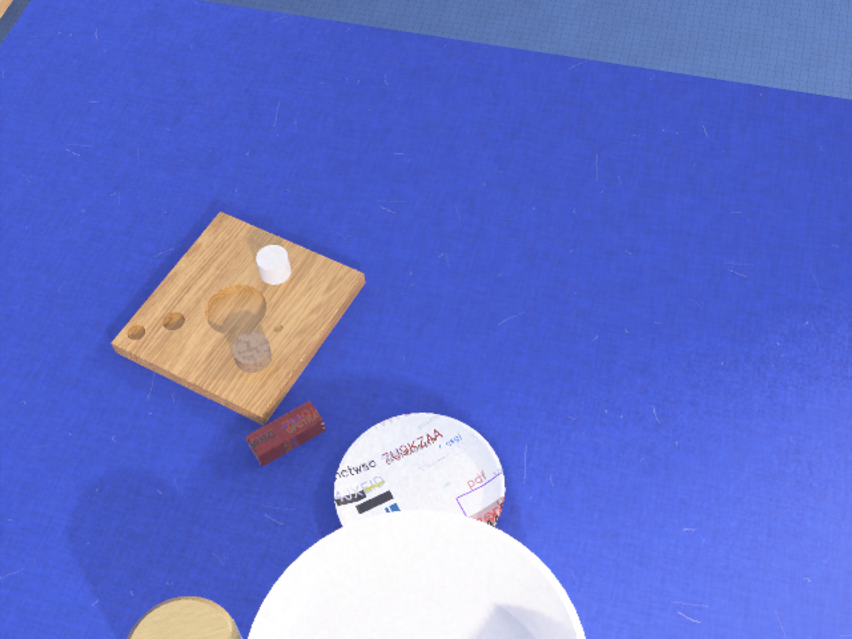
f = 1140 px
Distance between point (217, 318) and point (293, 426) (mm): 137
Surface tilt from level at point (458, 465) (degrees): 0
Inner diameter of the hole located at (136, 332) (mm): 15
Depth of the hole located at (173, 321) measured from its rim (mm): 8
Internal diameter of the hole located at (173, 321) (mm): 19
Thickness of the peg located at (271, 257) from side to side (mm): 27
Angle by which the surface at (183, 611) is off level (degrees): 0
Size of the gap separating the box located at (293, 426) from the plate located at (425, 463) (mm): 29
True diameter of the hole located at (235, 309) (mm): 52
